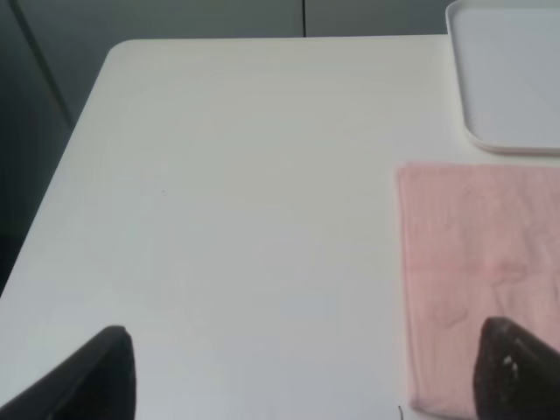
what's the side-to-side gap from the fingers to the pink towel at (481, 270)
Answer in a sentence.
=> The left/right gap between the gripper fingers and the pink towel at (481, 270) measures 16.2cm to the right.
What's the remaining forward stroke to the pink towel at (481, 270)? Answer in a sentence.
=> The gripper's remaining advance to be level with the pink towel at (481, 270) is 28.8cm.
